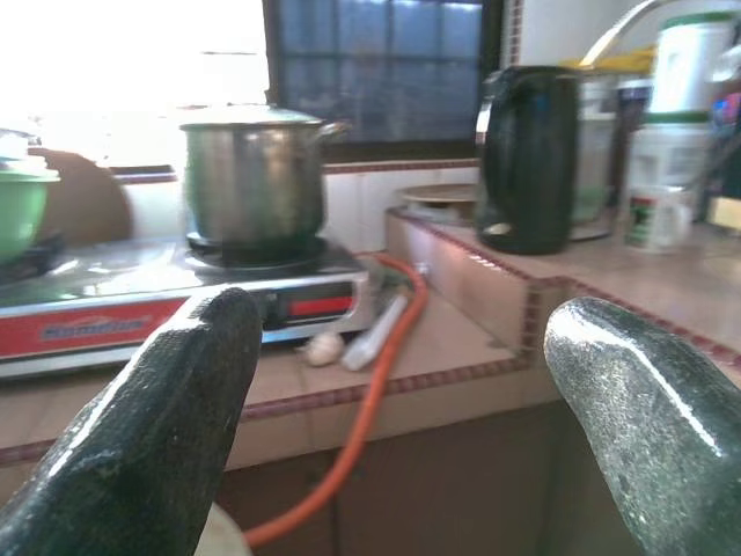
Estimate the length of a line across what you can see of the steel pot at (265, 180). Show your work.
Physical size: about 19.2 cm
Edges: (185, 167), (322, 190)
Apparent size = sqrt((322 - 185)^2 + (190 - 167)^2) = 139 px
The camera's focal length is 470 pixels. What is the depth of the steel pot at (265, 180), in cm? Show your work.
Distance = focal length * physical size / apparent size = 470 * 19.2 / 139 = 64.9 cm
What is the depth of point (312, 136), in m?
0.657
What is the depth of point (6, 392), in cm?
51.8
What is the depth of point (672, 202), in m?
0.654
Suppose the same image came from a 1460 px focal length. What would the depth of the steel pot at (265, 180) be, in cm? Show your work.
Distance = focal length * physical size / apparent size = 1460 * 19.2 / 139 = 201.7 cm
